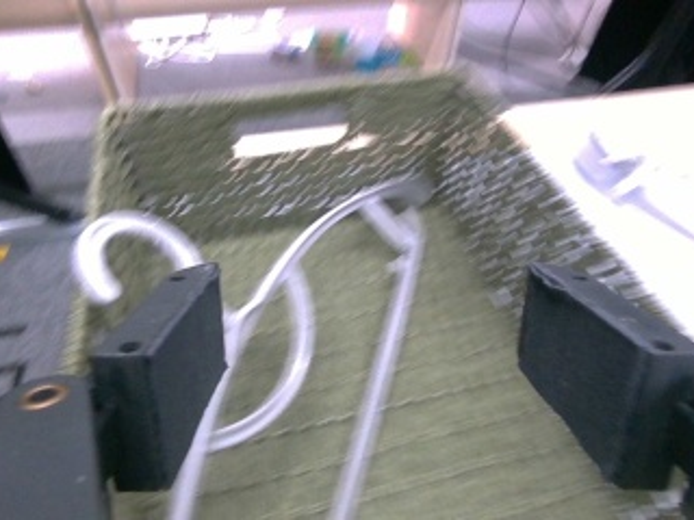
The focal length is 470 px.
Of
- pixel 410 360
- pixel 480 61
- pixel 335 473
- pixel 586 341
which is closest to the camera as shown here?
pixel 586 341

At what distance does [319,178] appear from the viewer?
37.9cm

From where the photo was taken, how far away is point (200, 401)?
0.085 metres

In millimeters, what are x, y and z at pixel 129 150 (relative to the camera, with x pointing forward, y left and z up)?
(318, 150, 75)

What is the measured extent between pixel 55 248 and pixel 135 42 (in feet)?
3.852

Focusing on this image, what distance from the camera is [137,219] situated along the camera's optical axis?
24.1 cm

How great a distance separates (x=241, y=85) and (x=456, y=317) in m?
1.708

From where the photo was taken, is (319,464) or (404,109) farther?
(404,109)

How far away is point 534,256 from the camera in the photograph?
298mm

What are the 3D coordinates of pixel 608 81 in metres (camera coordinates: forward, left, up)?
(1.495, -0.825, 0.566)

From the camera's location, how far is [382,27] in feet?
6.914

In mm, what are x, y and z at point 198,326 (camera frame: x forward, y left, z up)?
(85, 27, -12)

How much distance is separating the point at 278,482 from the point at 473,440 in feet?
0.391

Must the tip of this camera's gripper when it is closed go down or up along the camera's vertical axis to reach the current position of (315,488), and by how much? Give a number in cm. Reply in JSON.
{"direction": "down", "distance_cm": 12.3}

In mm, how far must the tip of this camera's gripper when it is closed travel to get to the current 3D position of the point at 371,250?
271

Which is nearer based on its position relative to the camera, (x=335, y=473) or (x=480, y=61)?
(x=335, y=473)

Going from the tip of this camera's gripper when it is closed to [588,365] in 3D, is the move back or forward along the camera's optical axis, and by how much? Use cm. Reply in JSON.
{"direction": "back", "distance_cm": 3.3}

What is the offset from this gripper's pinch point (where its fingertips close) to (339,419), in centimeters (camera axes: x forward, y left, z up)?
(17.9, 1.2, -9.3)

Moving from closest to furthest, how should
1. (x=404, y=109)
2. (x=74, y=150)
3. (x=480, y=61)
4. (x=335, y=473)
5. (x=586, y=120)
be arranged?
(x=335, y=473) < (x=404, y=109) < (x=586, y=120) < (x=74, y=150) < (x=480, y=61)

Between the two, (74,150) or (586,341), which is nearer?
(586,341)

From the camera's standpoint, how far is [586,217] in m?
0.253

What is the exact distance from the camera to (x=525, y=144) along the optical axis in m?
0.291

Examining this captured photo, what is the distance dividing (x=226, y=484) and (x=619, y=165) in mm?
459

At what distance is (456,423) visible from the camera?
294 mm

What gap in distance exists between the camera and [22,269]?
1096mm

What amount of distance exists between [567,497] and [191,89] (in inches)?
72.72

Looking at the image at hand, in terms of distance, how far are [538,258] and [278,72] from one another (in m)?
1.798
